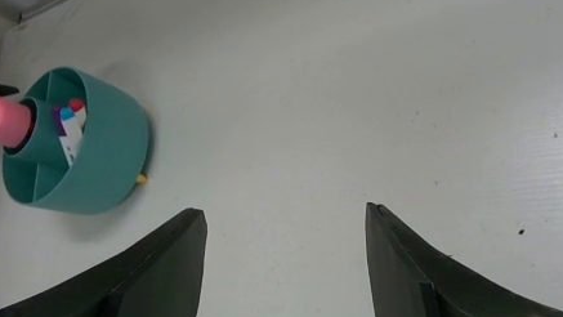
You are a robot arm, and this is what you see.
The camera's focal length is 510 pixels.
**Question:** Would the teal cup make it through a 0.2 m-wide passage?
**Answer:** Yep.

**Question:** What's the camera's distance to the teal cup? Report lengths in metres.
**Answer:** 0.505

